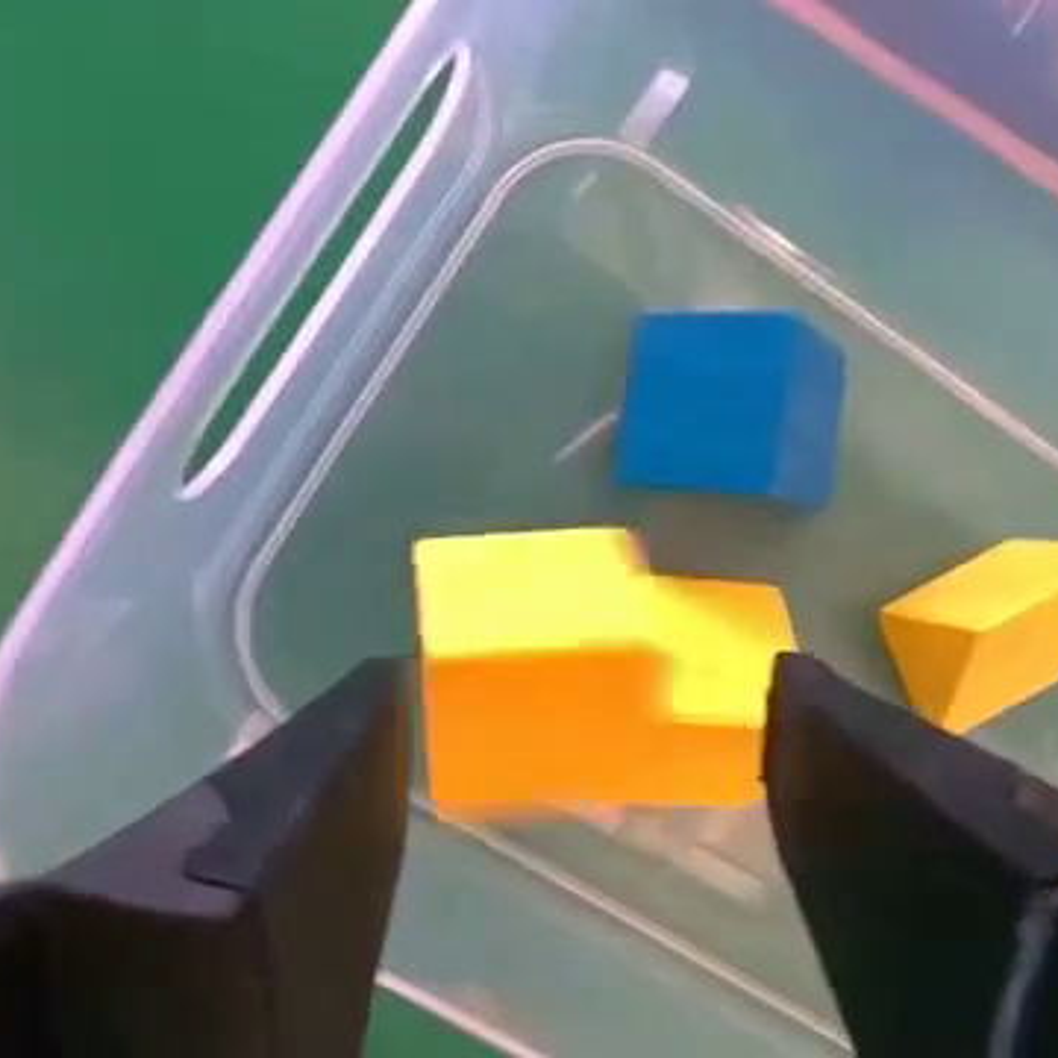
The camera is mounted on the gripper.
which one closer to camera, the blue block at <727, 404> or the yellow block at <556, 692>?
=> The yellow block is the nearer one.
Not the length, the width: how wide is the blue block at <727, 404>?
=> 38 millimetres, roughly.
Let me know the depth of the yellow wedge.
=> Roughly 163 millimetres.
